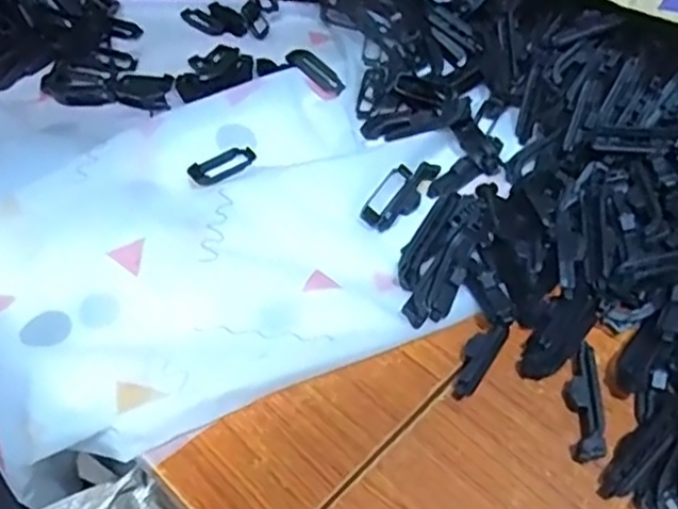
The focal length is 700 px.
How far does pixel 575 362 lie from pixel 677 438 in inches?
2.80

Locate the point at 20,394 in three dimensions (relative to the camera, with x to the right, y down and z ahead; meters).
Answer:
(-0.197, 0.087, 0.435)

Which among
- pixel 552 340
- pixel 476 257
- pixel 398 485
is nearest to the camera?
pixel 398 485

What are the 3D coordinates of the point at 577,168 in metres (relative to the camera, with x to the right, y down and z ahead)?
(0.176, -0.063, 0.520)

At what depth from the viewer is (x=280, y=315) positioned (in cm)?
45.3

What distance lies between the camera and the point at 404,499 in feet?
1.29

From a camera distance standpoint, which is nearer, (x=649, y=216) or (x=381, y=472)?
(x=381, y=472)

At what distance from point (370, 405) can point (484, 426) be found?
69 millimetres

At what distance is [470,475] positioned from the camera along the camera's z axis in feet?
1.31

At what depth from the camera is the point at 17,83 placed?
62.1 cm

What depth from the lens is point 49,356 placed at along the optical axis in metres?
0.44

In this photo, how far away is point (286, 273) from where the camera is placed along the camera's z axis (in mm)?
467

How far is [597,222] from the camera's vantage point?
45.9 cm

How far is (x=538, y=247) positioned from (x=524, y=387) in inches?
3.51

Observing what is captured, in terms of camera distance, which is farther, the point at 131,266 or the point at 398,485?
the point at 131,266

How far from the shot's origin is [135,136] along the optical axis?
1.741 ft

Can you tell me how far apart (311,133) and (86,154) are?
0.17 metres

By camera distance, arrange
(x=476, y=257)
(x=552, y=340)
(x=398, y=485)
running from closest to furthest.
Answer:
(x=398, y=485) → (x=552, y=340) → (x=476, y=257)

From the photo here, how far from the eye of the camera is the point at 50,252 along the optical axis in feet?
1.57

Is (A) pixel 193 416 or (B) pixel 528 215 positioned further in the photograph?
(B) pixel 528 215

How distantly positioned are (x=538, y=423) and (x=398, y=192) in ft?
0.64

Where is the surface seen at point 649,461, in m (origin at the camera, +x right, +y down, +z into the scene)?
(0.175, 0.116, 0.396)

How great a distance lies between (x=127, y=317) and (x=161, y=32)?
343mm
